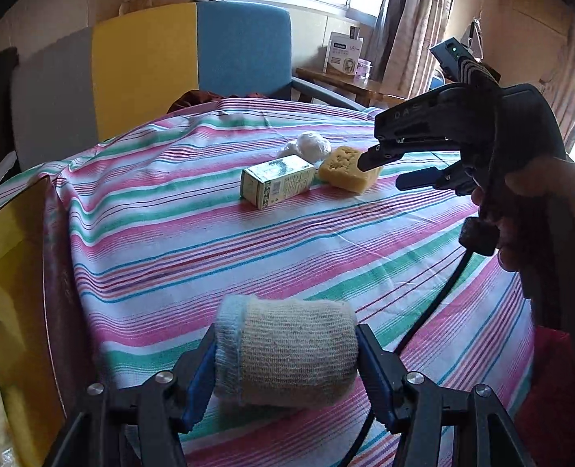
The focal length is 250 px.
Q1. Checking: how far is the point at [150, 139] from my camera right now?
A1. Approximately 12.1 in.

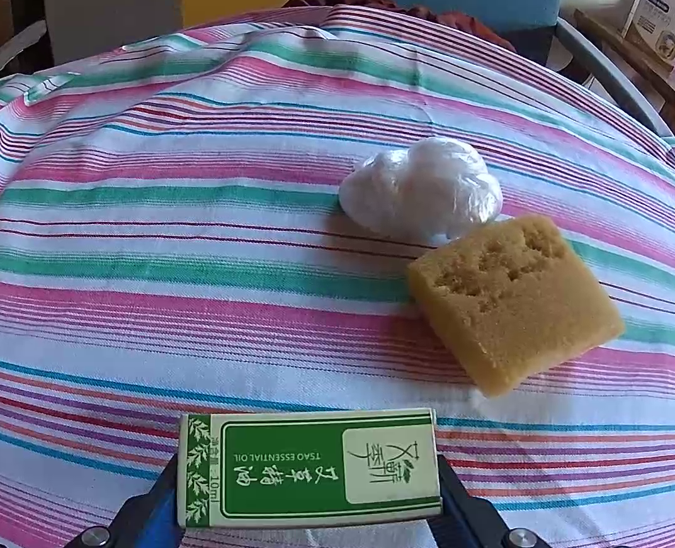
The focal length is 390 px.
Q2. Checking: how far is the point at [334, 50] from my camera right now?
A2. Approximately 9.4 in.

